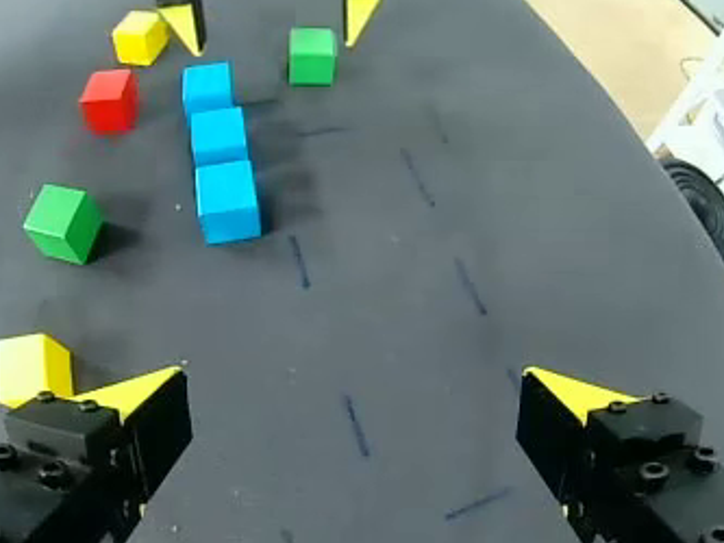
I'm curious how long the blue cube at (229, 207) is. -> 1.6 in
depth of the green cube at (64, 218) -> 7.8 in
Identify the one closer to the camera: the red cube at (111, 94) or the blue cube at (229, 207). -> The blue cube
